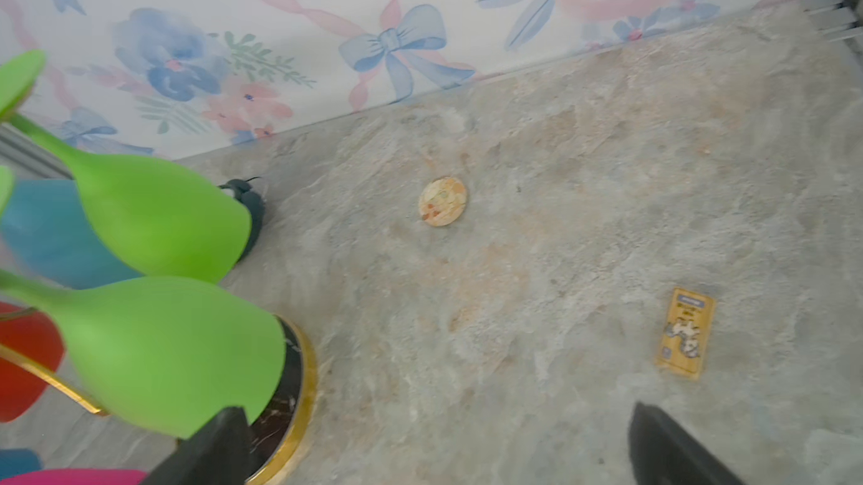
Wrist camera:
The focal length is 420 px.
Moving the small tan disc over to the yellow tag requires a horizontal shift in the frame to the right.
The vertical direction in the picture that takes the small tan disc to the yellow tag is down.
the yellow tag is the destination; in depth from the camera, the small tan disc goes closer
